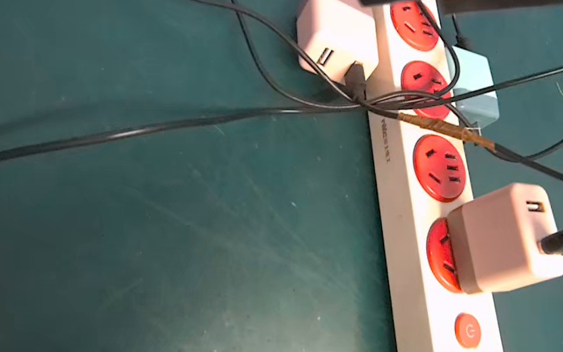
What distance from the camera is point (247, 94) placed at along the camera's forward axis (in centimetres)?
22.9

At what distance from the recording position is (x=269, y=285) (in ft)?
0.69

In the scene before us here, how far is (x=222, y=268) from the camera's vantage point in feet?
0.67

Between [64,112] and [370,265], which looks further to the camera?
[370,265]

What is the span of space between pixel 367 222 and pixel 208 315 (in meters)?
0.09

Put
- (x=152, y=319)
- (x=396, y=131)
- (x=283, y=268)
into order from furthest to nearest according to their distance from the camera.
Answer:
1. (x=396, y=131)
2. (x=283, y=268)
3. (x=152, y=319)

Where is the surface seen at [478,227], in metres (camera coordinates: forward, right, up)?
(0.201, 0.095, -0.024)

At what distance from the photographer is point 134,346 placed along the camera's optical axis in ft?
0.61

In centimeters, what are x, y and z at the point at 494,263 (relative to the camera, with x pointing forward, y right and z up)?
(19.2, 9.8, -3.8)

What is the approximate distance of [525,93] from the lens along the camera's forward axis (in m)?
0.32

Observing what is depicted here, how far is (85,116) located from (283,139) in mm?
87

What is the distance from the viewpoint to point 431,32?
0.843ft

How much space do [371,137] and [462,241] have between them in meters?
0.08

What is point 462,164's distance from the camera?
0.24 metres

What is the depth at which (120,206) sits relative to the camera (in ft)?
0.64

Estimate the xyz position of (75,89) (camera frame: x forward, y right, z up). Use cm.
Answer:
(20.0, -8.2, 3.4)

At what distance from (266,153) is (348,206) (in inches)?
2.02

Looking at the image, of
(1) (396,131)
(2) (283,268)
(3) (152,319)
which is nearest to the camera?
(3) (152,319)

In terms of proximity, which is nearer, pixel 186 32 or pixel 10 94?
pixel 10 94

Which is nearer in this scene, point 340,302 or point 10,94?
point 10,94

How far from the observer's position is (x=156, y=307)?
0.19 metres

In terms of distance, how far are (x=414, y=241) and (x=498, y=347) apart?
6.5cm

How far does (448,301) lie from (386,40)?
0.14m
